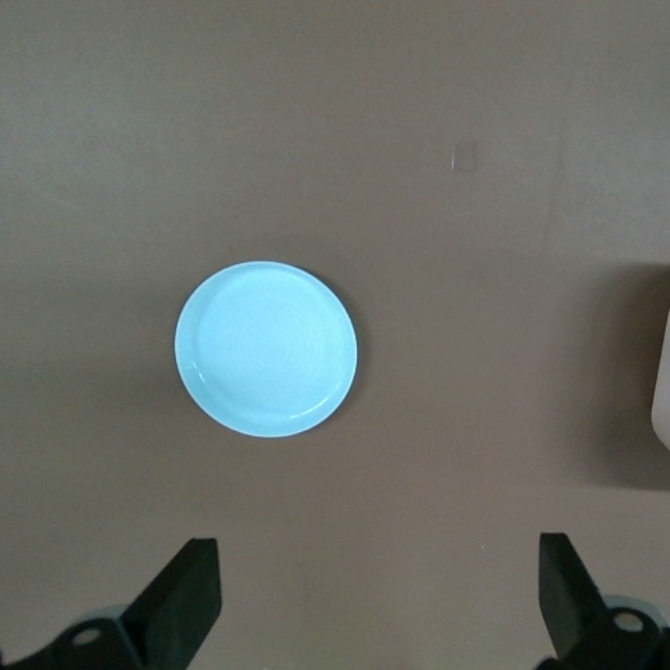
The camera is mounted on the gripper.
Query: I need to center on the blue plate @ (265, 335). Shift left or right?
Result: That's left.
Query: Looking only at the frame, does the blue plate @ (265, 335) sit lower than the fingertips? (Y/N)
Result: N.
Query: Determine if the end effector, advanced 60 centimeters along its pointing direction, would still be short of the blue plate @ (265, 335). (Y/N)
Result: N
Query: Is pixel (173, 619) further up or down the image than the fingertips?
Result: In the image, pixel (173, 619) appears further down.
